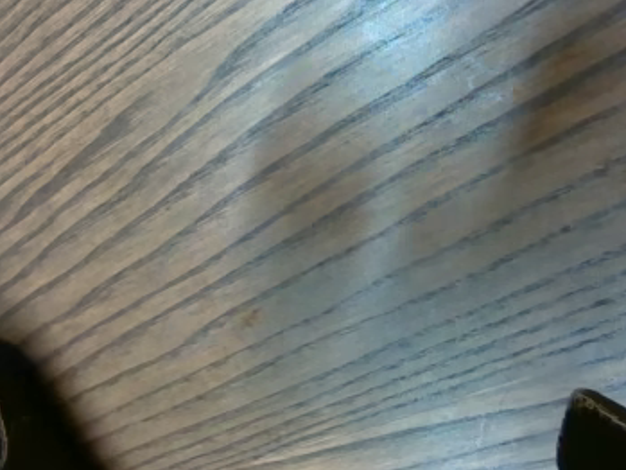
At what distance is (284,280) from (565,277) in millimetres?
75

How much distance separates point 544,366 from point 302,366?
6.8 centimetres

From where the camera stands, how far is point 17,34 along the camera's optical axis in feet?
0.56

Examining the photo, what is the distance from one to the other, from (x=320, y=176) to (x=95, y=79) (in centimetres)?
7.3

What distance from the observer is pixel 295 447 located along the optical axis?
0.19 m

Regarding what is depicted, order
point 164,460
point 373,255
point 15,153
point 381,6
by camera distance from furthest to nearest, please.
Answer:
point 164,460, point 15,153, point 373,255, point 381,6

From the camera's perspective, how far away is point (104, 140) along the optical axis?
0.567ft

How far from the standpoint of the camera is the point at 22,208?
0.19m

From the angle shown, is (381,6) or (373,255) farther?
(373,255)

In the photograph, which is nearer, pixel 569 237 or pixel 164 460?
pixel 569 237

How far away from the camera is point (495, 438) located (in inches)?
6.71

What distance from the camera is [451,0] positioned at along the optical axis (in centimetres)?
13.5

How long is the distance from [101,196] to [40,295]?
49 mm

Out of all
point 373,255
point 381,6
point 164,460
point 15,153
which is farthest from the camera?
point 164,460

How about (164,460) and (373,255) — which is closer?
(373,255)

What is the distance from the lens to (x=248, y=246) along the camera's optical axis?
0.17 metres

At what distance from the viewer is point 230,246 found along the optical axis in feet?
0.57

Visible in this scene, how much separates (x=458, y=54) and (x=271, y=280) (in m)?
0.08

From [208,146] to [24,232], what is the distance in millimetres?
79

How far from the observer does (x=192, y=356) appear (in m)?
0.19

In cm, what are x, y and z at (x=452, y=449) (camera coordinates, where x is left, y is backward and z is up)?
(-4.0, -17.5, -6.2)

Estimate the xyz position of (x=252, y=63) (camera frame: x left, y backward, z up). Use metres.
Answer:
(0.016, -0.153, 0.046)

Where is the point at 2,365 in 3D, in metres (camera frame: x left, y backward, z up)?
(0.111, -0.202, -0.046)
